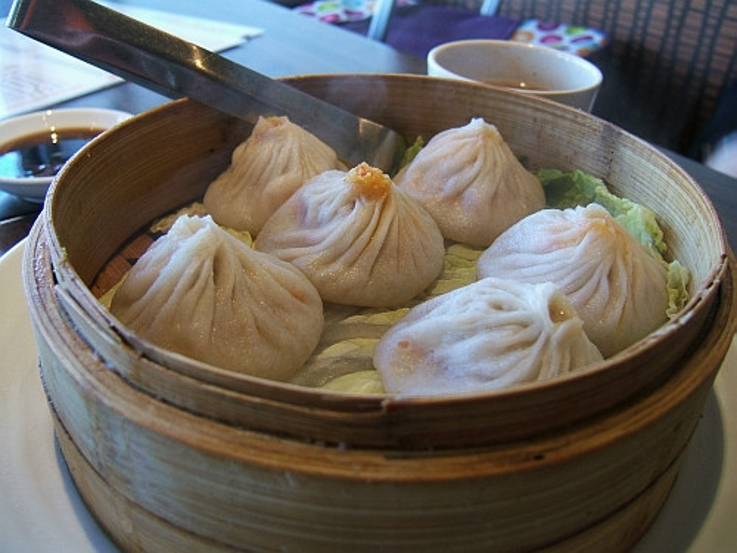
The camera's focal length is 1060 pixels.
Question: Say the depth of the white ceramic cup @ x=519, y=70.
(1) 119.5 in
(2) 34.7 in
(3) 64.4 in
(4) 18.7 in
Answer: (4) 18.7 in

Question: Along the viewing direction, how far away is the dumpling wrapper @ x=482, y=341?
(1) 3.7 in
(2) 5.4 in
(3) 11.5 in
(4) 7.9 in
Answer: (3) 11.5 in

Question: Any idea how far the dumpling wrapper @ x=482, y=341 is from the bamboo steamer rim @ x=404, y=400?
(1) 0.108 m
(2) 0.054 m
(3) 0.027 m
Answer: (2) 0.054 m

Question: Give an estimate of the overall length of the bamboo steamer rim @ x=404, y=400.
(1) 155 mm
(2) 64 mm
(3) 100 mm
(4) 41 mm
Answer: (1) 155 mm

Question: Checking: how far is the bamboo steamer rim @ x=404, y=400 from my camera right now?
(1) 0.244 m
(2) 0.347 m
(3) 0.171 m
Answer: (1) 0.244 m

